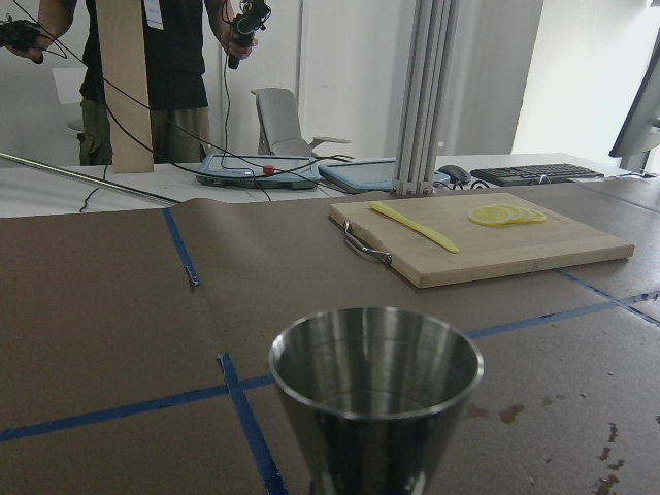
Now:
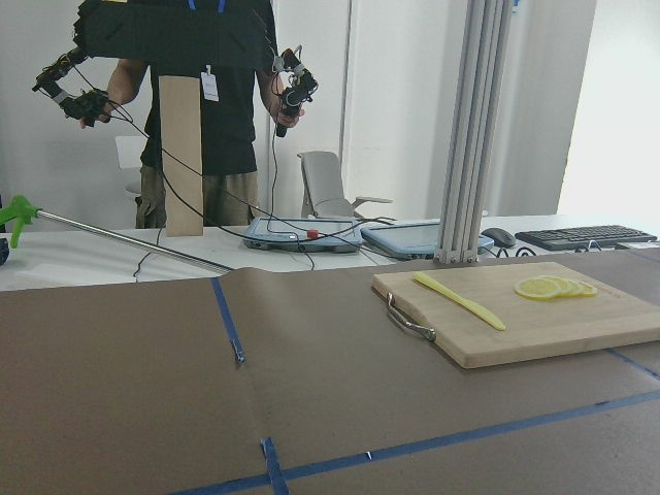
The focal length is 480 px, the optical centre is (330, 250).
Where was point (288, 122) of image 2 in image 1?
[240, 53]
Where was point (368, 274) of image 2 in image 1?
[325, 205]
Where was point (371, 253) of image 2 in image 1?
[329, 189]
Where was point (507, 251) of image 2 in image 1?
[463, 186]
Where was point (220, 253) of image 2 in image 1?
[172, 188]
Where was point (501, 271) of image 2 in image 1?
[456, 201]
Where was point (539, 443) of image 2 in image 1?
[489, 351]
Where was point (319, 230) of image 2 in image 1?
[275, 166]
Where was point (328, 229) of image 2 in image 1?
[285, 165]
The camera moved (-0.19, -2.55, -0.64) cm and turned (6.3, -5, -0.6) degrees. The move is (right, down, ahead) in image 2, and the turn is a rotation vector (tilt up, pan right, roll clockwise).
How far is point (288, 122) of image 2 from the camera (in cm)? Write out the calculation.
Match in image 1: (240, 53)
Lens distortion: small
Corrected for the turn = (240, 53) rotated by (-6.3, 5, 0.6) degrees = (287, 114)
Shift in y = 114 - 122 = -8 px, too small to triangulate
Depth by eye ≈ 143.2 cm
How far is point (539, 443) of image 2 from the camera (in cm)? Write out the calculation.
Match in image 1: (489, 351)
Lens distortion: small
Corrected for the turn = (489, 351) rotated by (-6.3, 5, 0.6) degrees = (541, 414)
Shift in y = 414 - 443 = -29 px
Pixels from centre = 414 - 250 = 164 px
Depth = (focal length × move down - pixels from centre × move ahead) / shift = (480 × (-2.55) - 164 × (-0.64)) / (-29) = (-1224 - (-104.96)) / (-29) = -1119.04 / (-29) = 38.6 cm
